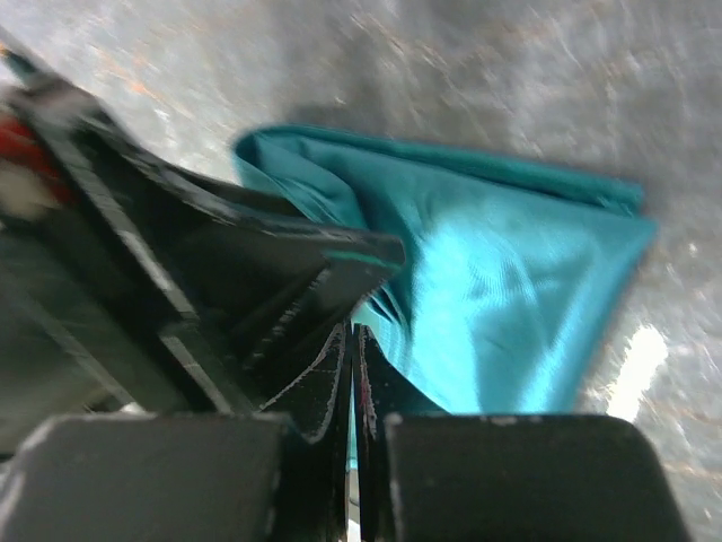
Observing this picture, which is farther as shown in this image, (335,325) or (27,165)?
(335,325)

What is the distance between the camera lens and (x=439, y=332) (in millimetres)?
218

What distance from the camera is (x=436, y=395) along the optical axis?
249 millimetres

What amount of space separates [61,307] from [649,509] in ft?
0.345

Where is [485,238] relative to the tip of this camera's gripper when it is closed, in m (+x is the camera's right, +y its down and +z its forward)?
(0.050, -0.033, 0.018)

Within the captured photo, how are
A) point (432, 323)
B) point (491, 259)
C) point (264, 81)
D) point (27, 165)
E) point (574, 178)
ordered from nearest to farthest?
point (27, 165)
point (574, 178)
point (491, 259)
point (264, 81)
point (432, 323)

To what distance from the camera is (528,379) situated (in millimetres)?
189

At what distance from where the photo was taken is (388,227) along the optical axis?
7.61 inches

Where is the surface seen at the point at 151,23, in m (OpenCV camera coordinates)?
(-0.100, -0.121, 0.211)

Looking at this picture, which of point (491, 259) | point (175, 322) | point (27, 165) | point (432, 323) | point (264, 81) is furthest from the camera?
point (432, 323)

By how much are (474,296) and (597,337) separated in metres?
0.049

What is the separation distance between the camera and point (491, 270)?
0.568ft

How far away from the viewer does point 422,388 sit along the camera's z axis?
0.833 ft

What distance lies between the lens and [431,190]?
17.2cm

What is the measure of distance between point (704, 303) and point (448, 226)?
90 mm

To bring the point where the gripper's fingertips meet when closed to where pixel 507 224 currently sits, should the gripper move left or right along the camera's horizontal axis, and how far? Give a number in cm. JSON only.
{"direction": "right", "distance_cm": 5.5}

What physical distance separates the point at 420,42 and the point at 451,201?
2.23 inches

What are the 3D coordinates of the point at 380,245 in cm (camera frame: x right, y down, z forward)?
(0.8, -1.0, 15.9)

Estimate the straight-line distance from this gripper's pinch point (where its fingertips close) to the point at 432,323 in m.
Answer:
0.079

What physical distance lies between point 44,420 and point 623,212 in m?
0.176

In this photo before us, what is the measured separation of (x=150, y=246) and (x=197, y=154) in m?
0.171

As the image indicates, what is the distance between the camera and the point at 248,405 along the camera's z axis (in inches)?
5.07

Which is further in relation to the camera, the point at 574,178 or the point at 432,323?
the point at 432,323

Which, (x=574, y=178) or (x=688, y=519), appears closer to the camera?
(x=574, y=178)

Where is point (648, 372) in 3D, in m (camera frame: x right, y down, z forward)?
(0.114, 0.039, 0.172)

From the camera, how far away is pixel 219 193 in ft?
0.510

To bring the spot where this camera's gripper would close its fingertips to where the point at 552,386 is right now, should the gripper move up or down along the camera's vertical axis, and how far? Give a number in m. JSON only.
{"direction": "down", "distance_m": 0.026}
